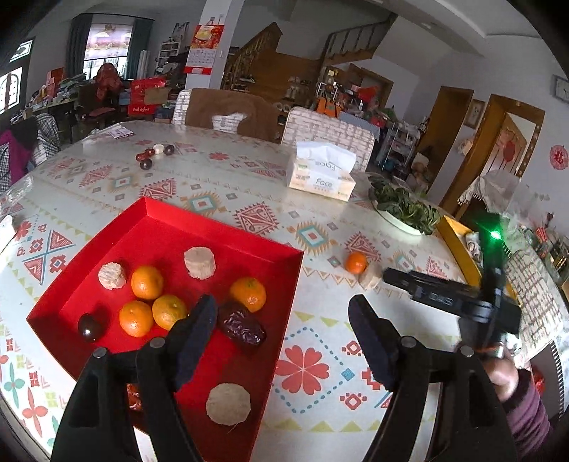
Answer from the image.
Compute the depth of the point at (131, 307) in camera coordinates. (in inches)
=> 6.0
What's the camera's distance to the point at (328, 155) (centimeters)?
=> 43.5
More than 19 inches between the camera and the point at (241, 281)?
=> Nope.
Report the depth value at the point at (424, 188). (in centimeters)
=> 281.4
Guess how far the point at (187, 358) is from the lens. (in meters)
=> 0.069
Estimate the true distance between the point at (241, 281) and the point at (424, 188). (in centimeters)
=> 352.1
